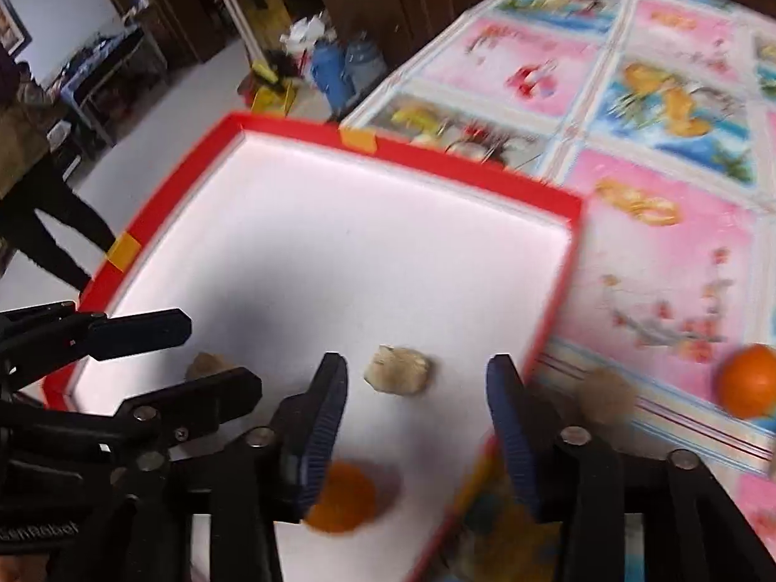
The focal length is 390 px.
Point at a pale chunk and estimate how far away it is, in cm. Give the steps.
Location: (398, 369)
Edges: (394, 395), (405, 347)
Size in the image = √((405 − 394)² + (395 − 347)²) = 49 px
Actual size ≈ 2.0 cm
Depth = focal length × actual size ÷ size in the image = 390 × 2.0 ÷ 49 = 15.9 cm
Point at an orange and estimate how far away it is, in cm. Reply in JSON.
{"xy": [342, 497], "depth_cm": 12.1}
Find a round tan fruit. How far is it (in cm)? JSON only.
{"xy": [605, 397], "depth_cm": 13.5}
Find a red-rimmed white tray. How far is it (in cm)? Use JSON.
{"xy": [404, 159], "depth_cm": 21.5}
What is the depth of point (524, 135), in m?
0.24
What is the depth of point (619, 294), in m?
0.17
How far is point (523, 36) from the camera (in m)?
0.31
